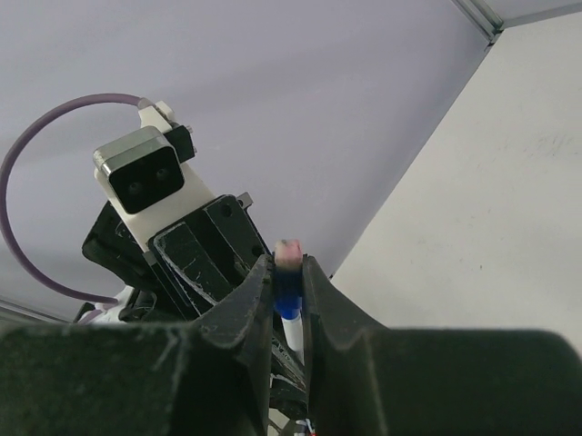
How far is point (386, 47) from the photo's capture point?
733 mm

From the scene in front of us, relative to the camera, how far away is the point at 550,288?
1.324 ft

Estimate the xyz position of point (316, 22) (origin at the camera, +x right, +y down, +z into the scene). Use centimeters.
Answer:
(4.8, -38.5, 68.2)

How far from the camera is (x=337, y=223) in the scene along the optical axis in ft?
2.76

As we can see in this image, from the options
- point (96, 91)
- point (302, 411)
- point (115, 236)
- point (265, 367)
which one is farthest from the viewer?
point (96, 91)

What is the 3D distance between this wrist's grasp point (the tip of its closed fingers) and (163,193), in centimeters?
11.8

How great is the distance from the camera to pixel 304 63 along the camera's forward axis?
0.70m

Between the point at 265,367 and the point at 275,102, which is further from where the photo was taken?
the point at 275,102

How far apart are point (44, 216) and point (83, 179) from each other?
10.3 centimetres

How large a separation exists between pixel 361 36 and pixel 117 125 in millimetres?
505

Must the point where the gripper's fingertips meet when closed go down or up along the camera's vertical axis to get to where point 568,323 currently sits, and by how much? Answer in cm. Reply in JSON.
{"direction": "down", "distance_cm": 9.2}

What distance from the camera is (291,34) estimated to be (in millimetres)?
678

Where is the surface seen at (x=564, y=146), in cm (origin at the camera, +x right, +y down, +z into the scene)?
(36.7, -10.0, 47.3)

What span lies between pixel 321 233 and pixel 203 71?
0.43 metres

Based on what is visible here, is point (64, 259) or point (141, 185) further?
point (64, 259)

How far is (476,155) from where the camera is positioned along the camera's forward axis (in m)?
0.60

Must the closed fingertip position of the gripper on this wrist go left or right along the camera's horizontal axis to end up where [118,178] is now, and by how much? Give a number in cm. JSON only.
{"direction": "left", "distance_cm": 9.6}

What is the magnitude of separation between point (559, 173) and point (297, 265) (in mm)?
487

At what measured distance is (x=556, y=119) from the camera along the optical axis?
0.51m

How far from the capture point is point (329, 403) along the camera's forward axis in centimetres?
6.3

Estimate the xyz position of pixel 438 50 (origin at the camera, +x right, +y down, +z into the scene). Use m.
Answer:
(0.319, -0.371, 0.764)

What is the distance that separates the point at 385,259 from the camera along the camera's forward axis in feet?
2.20

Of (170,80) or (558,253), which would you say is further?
(170,80)

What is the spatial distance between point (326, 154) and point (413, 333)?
2.499ft

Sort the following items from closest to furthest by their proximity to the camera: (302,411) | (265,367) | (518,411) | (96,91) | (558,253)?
(518,411) → (265,367) → (558,253) → (302,411) → (96,91)

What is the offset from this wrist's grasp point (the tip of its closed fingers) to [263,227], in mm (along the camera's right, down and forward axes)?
(-64, -2, 647)

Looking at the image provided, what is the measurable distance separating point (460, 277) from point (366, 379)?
1.743 feet
